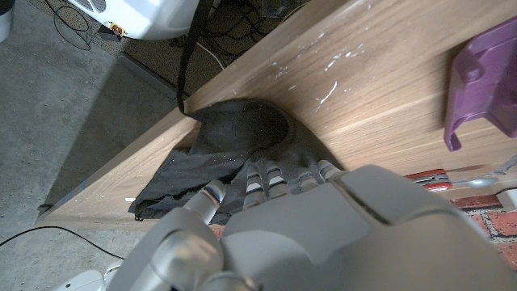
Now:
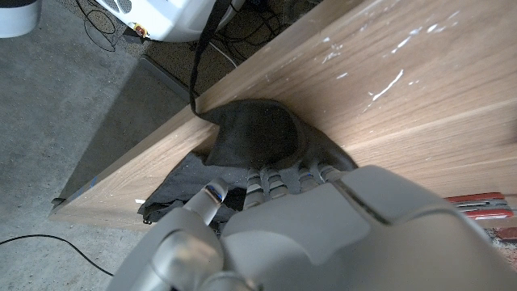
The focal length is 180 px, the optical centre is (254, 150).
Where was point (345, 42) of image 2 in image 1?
[289, 64]
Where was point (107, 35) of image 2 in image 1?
[81, 32]
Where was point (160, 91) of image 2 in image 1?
[142, 89]
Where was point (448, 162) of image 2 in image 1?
[394, 147]
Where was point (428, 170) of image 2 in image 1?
[381, 155]
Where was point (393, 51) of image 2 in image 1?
[326, 69]
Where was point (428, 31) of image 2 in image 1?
[346, 56]
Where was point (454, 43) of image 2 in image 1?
[367, 63]
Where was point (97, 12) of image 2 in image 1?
[67, 8]
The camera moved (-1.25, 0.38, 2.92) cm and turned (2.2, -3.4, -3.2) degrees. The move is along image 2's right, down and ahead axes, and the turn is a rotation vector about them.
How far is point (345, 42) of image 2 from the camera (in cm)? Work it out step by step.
In image 1: (289, 64)
Lens distortion: small, but non-square pixels can throw off triangulation
Depth ~ 8.9 cm
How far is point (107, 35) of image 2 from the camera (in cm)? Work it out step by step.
In image 1: (81, 32)
Lens distortion: small, but non-square pixels can throw off triangulation
Depth ~ 100.6 cm
